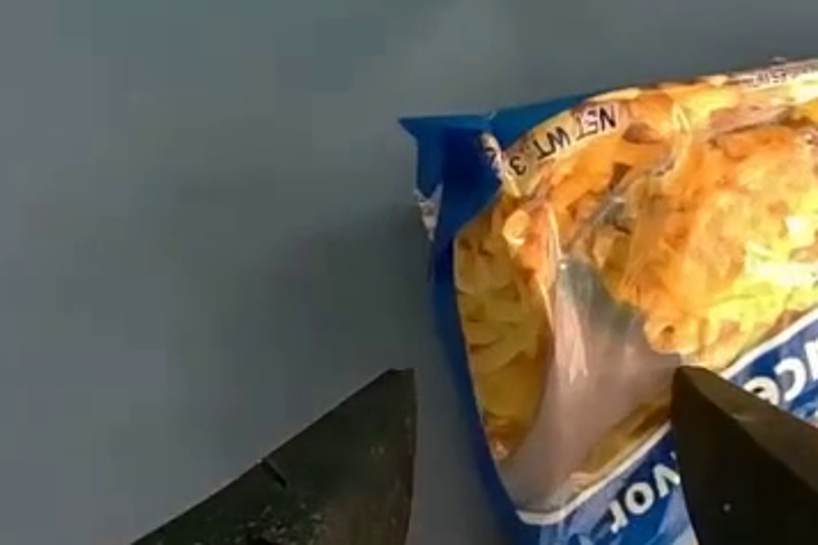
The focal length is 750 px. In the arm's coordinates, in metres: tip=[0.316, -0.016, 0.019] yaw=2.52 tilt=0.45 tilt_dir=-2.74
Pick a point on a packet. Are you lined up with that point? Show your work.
Packet: at (800, 226)
Spot straight below the gripper: (562, 407)
Gap right in the picture ~ 0.037 m
Gap up in the picture ~ 0.026 m
Picture right, in the arm's axes = (cos(yaw), sin(yaw)) = (cos(2.52), sin(2.52)) = (-0.813, 0.582)
Picture up, in the arm's axes = (-sin(yaw), cos(yaw)) = (-0.582, -0.813)
Move = gap right * picture right + gap up * picture up = 0.037 * (-0.813, 0.582) + 0.026 * (-0.582, -0.813) = (-0.045, 0.000) m
Target = tip + move = (0.316, -0.016) + (-0.045, 0.000) = (0.271, -0.016) m
Length of the move = sqrt((-0.045)**2 + 0.000**2) = 0.045 m
Lined up (within 0.02 m)? 0.045 >= 0.02, so no
